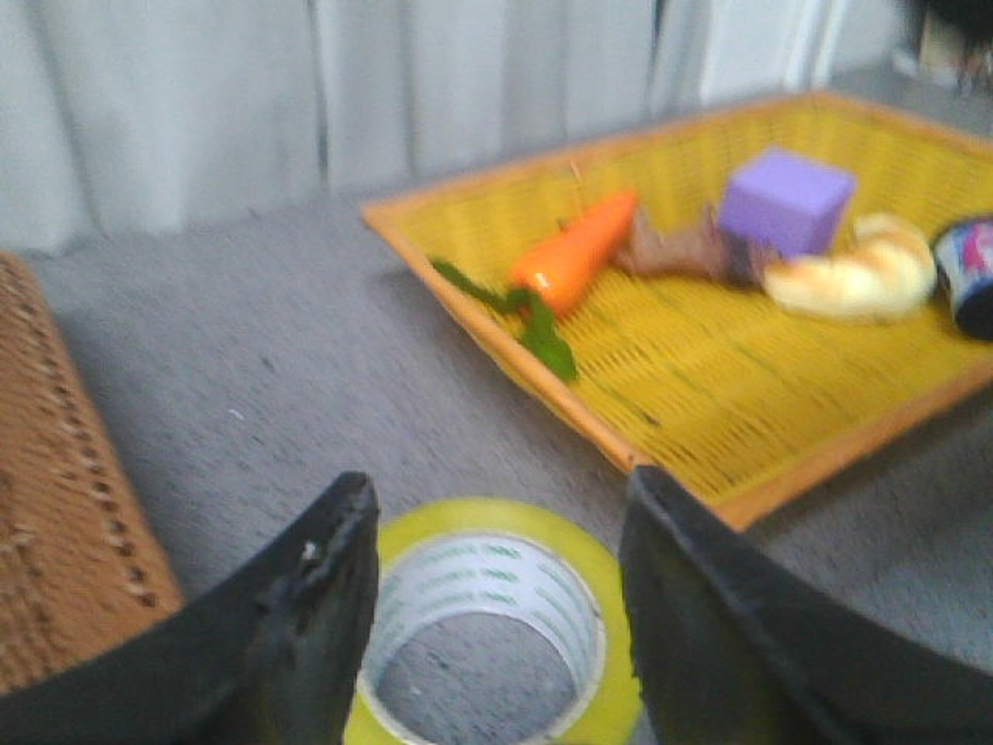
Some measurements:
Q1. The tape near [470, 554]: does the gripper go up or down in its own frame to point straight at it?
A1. down

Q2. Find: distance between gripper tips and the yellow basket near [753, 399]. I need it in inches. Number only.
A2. 12.8

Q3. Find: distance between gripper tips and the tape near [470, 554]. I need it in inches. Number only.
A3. 7.6

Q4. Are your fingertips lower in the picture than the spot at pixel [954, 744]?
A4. no

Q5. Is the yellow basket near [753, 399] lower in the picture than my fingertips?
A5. no

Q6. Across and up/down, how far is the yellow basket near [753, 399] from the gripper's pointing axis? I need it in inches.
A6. right: 5.6, then down: 4.0

